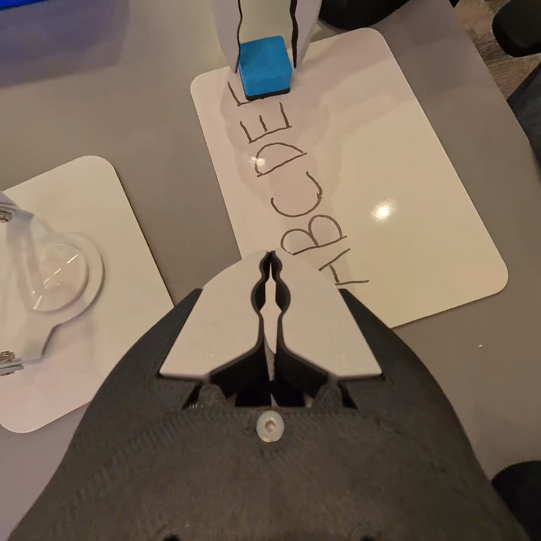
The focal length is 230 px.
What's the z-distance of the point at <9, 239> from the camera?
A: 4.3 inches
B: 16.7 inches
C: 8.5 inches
C: 8.5 inches
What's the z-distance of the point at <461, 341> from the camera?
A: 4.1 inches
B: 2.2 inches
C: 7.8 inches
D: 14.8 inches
C: 7.8 inches
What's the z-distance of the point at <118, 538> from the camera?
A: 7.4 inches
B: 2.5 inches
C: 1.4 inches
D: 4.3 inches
C: 1.4 inches
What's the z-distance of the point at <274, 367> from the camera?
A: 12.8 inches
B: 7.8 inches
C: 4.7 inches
B: 7.8 inches
